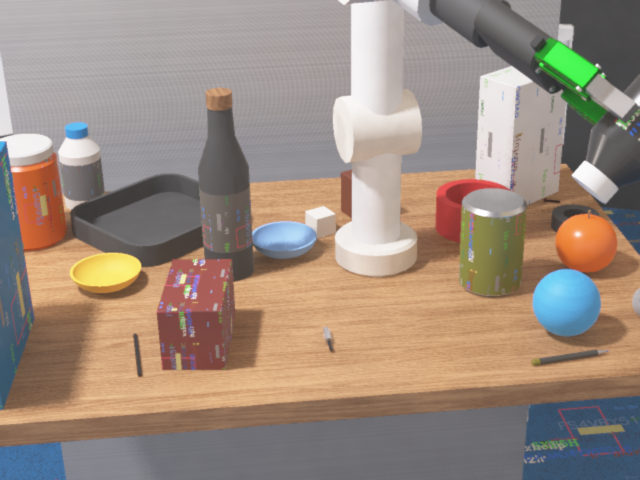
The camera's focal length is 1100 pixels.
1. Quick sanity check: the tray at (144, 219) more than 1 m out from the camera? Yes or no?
yes
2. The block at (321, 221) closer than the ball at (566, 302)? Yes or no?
no
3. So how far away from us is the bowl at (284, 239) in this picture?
approx. 1.41 m
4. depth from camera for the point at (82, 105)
approx. 1.63 m
